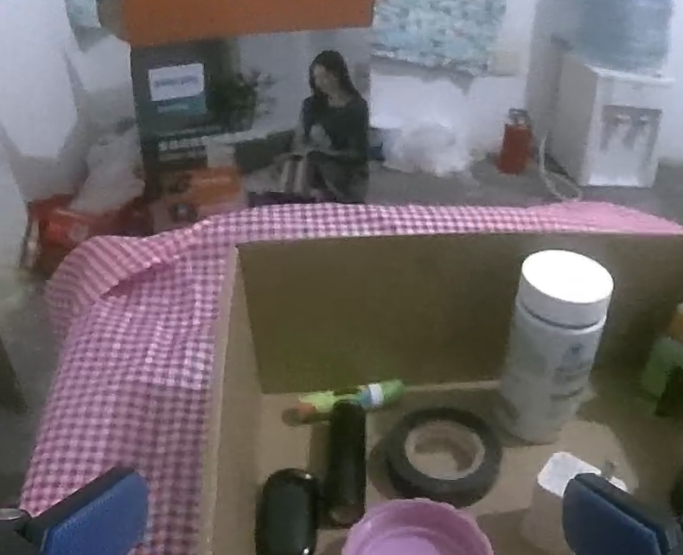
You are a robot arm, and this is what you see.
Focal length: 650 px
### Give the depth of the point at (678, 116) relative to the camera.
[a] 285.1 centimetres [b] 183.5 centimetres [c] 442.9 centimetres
[b]

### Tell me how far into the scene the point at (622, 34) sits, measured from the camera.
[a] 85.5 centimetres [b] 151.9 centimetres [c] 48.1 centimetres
[b]

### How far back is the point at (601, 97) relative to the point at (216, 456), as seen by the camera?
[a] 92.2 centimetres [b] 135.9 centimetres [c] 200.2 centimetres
[b]

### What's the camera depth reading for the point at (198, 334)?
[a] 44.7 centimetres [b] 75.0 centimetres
[a]

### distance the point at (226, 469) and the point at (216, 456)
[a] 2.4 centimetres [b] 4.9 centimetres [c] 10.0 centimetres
[a]

